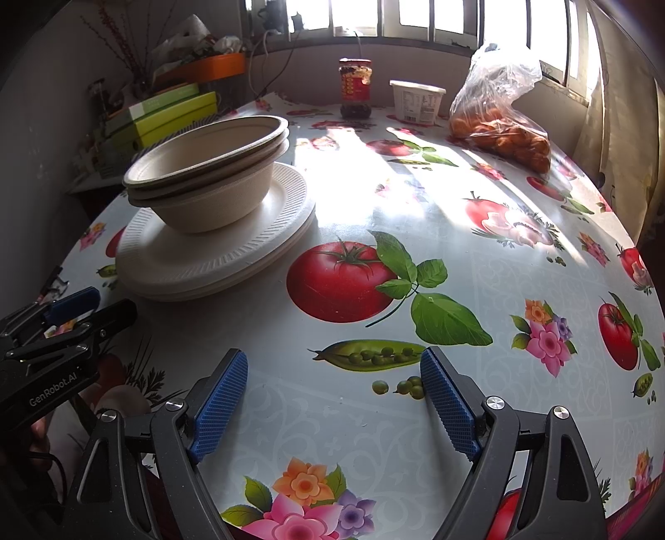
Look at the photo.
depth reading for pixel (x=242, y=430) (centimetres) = 9.9
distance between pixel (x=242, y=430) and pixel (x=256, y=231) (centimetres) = 12.3
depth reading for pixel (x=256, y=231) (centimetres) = 16.6
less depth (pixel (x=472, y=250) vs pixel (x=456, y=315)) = pixel (x=456, y=315)
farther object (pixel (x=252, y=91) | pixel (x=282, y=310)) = pixel (x=252, y=91)
